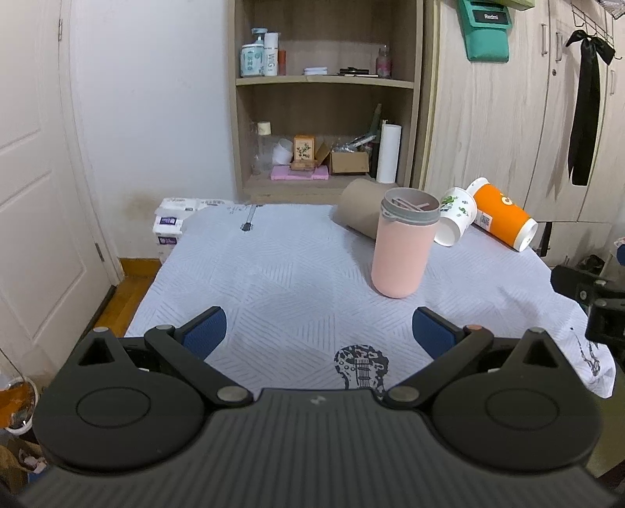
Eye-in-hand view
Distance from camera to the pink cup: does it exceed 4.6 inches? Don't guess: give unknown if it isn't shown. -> yes
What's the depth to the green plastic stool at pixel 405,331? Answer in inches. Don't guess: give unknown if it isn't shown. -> unknown
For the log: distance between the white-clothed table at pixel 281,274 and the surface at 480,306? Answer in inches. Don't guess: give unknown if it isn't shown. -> ~9.7 inches
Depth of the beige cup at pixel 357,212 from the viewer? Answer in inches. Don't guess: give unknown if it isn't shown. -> 15.8 inches or so.
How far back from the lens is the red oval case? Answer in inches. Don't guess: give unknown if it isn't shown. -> unknown
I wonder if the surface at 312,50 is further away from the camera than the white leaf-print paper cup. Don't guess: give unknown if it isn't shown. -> yes
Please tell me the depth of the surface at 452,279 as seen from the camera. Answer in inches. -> Close to 13.6 inches.
